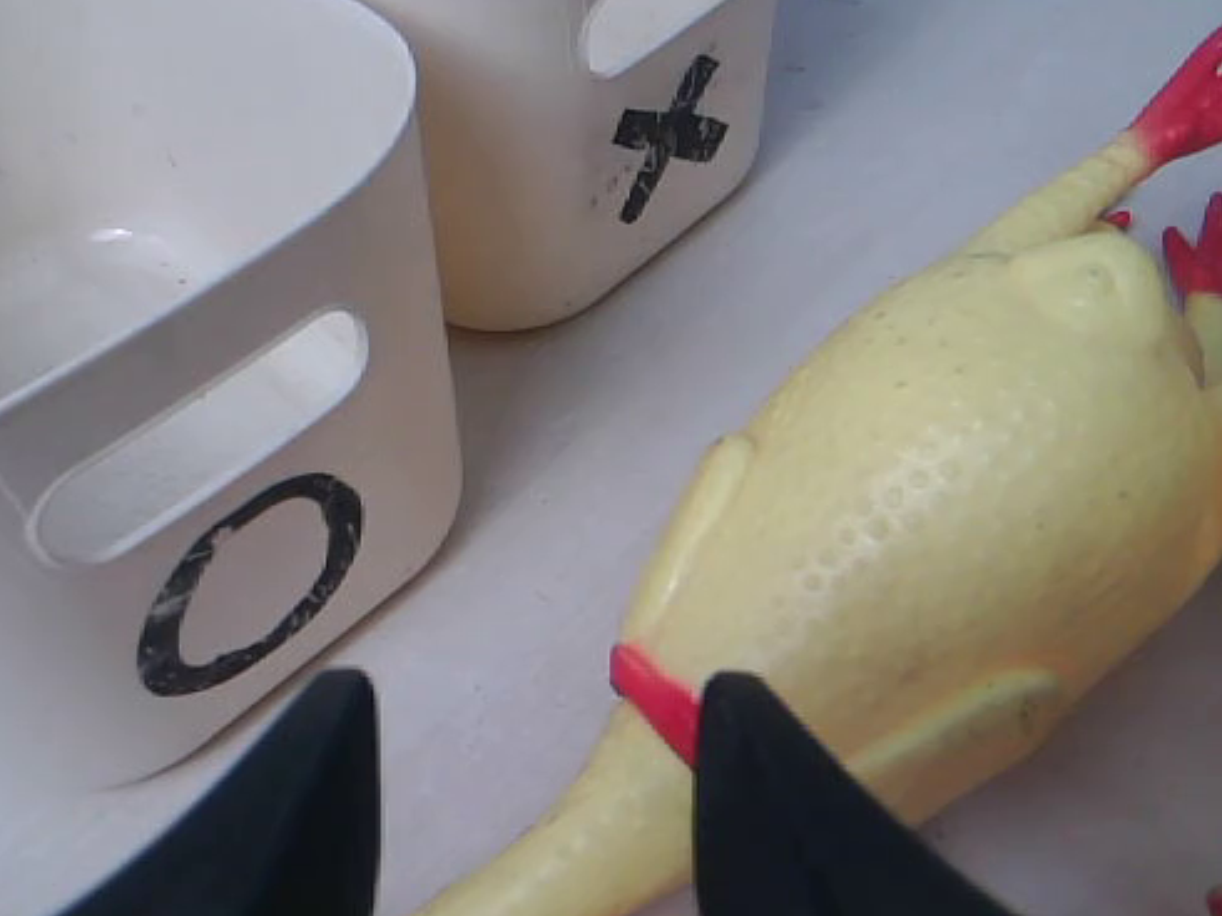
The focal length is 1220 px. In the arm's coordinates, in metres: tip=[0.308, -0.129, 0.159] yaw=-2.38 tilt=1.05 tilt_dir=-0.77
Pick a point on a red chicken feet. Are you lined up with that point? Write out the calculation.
Red chicken feet: pixel (1195, 113)
Where the gripper would land if it went straight down: below the image
Error right in the image ≈ 0.154 m
Error up in the image ≈ 0.199 m
Image right, in the arm's axes = (cos(yaw), sin(yaw)) = (cos(-2.38), sin(-2.38)) = (-0.724, -0.690)
Image up, in the arm's axes = (-sin(yaw), cos(yaw)) = (0.690, -0.724)
Move = error right × image right + error up × image up = 0.154 × (-0.724, -0.690) + 0.199 × (0.690, -0.724) = (0.026, -0.250) m
Goal = tip + move = (0.308, -0.129) + (0.026, -0.250) = (0.334, -0.379) m
Distance to move = √(0.026² + (-0.250)²) = 0.251 m
Lined up (within 0.02 m)? 0.251 ≥ 0.02, so no
